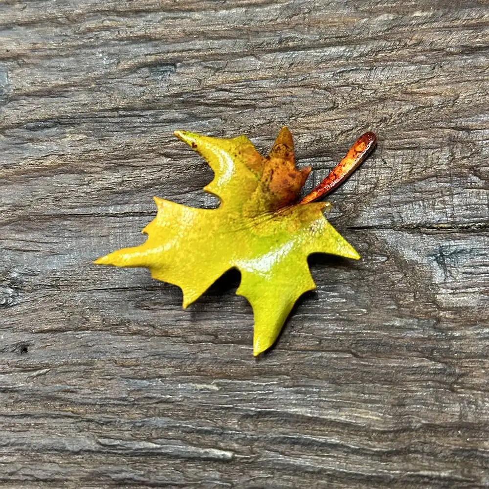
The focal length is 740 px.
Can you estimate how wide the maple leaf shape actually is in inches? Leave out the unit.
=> 1.9
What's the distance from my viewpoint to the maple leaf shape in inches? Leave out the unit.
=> 6.1
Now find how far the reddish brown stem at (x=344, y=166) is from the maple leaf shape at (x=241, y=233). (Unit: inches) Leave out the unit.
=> 1.1
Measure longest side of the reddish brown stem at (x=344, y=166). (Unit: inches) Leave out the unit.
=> 0.8
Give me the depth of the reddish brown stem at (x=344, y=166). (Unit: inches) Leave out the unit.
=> 6.3
